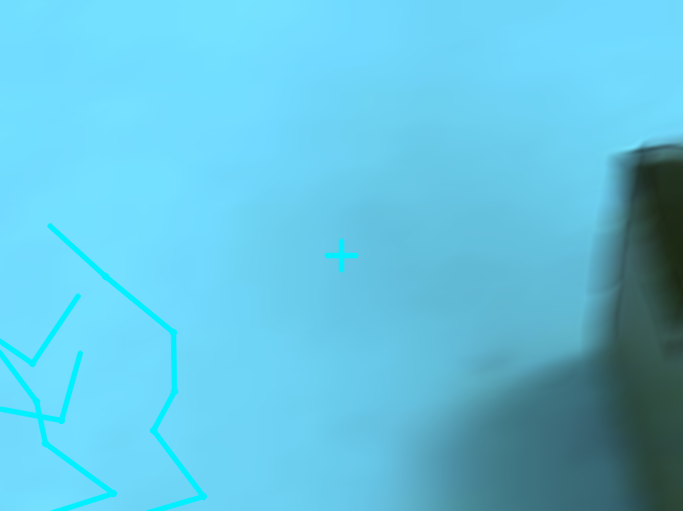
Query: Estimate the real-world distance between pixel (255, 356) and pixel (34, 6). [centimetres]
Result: 16.1cm
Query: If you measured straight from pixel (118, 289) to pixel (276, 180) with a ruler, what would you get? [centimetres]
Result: 5.2cm
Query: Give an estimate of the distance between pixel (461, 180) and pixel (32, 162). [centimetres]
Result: 11.5cm
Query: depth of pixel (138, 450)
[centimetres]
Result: 24.6cm
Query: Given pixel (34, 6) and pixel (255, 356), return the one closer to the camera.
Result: Pixel (255, 356)
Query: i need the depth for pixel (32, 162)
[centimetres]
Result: 31.7cm
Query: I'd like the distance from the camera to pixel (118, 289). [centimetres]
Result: 28.1cm
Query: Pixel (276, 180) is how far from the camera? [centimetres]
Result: 30.6cm
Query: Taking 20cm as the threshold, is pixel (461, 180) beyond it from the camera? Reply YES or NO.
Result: YES
